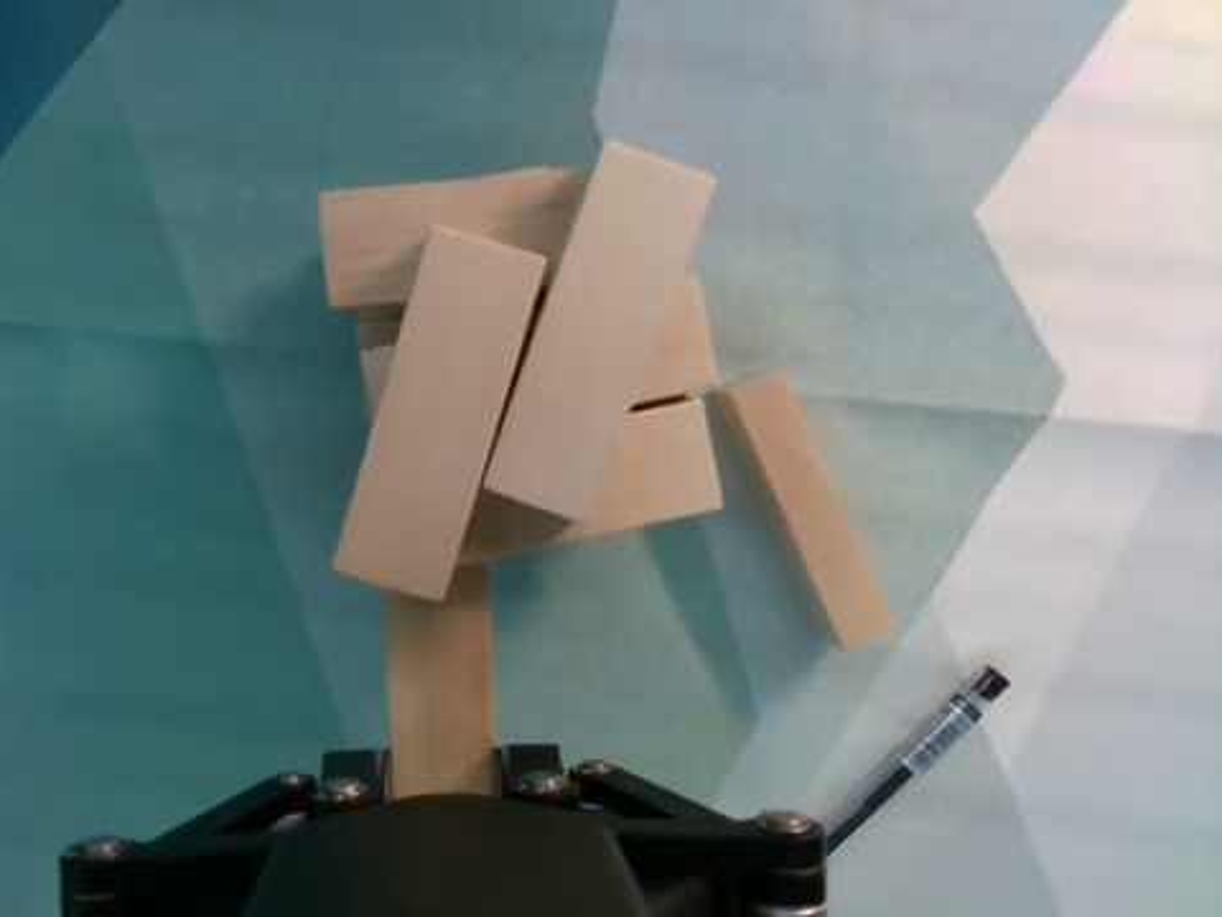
the block at (759, 408) physical width:
2 cm
est. length of the block at (759, 408):
8 cm
the block at (759, 408) range from camera:
30 cm
